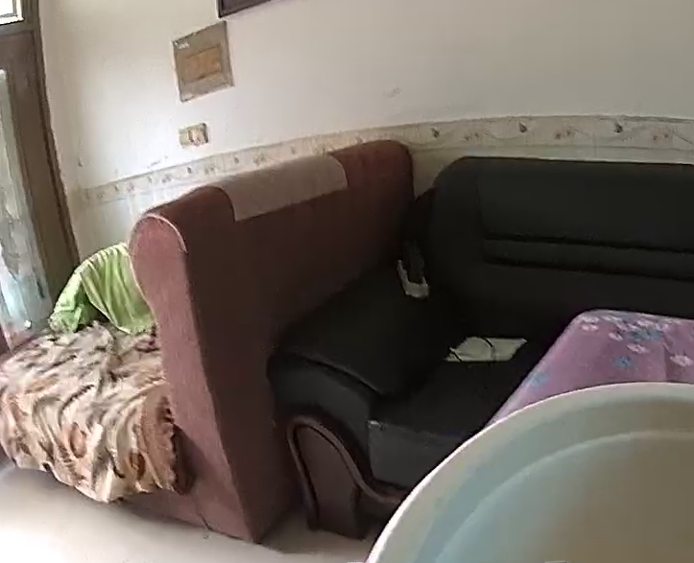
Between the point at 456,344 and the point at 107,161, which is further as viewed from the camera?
the point at 107,161

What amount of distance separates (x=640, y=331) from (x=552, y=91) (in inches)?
49.31

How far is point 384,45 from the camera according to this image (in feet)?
6.398

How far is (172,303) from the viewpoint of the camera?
4.245 feet

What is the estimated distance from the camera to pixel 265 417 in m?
1.464

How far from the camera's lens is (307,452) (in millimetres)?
1469

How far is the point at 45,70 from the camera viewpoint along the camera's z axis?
2880mm

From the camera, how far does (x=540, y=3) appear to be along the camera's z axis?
1630 millimetres

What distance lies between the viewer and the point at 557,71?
65.76 inches

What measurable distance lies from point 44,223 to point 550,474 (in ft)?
10.997

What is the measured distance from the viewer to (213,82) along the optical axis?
7.811 ft

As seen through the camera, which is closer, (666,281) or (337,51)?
(666,281)

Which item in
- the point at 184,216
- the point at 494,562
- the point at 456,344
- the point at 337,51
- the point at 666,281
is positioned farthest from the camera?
the point at 337,51

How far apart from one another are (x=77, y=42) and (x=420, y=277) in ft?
7.784

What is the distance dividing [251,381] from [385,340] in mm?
341

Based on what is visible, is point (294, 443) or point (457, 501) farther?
point (294, 443)

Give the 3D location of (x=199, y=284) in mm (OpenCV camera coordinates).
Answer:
(-321, -4, 1263)

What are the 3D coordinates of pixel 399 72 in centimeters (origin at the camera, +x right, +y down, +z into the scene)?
(15.1, -72.8, 195.1)

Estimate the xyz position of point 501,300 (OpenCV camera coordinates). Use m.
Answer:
(0.420, 0.048, 1.583)

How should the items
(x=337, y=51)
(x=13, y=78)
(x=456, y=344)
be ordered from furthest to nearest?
(x=13, y=78) > (x=337, y=51) > (x=456, y=344)

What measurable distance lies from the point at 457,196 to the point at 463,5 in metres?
0.675

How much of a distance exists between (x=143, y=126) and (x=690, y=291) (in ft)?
7.915

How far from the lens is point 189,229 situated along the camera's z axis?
4.018 feet
